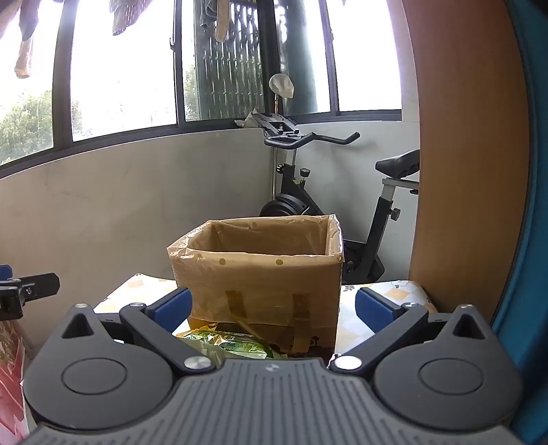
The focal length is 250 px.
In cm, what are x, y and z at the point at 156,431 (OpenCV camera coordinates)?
(-2.2, 3.8, 3.2)

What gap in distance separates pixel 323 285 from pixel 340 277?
0.090 feet

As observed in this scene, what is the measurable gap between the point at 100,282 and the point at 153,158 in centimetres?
71.7

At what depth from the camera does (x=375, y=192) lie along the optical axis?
1287 mm

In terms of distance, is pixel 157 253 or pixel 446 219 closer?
pixel 446 219

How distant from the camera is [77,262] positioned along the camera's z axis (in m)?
1.017

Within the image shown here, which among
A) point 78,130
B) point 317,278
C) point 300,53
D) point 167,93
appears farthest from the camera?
point 300,53

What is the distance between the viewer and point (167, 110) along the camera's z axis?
132.7cm

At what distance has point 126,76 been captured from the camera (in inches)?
43.58

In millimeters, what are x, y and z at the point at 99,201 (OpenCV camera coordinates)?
(-857, -126, 1055)

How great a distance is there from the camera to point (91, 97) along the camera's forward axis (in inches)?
39.73

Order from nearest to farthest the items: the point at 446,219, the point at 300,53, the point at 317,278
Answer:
1. the point at 317,278
2. the point at 446,219
3. the point at 300,53

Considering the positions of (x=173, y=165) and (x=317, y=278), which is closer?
(x=317, y=278)

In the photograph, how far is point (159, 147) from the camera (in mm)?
1209

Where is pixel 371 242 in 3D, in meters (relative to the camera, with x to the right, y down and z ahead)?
(0.439, 0.070, 1.095)

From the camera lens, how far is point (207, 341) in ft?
1.183

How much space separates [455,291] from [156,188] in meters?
1.363

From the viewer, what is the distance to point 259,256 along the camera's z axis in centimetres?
37.6

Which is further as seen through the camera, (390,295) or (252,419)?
(390,295)

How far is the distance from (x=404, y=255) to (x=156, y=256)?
4.440 feet

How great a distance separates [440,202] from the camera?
0.540m

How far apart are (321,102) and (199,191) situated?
979 millimetres

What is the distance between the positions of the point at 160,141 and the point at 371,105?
1.199 m
